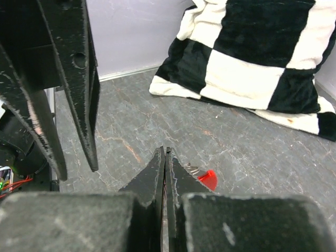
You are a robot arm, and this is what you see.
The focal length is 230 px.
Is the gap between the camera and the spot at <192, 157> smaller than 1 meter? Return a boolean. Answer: true
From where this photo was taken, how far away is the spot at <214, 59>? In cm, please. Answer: 51.8 centimeters
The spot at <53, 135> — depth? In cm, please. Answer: 15.9 centimeters
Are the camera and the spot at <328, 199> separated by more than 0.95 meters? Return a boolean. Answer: false
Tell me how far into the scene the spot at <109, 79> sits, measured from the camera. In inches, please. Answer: 25.5 inches
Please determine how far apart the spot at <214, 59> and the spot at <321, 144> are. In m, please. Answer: 0.306 meters
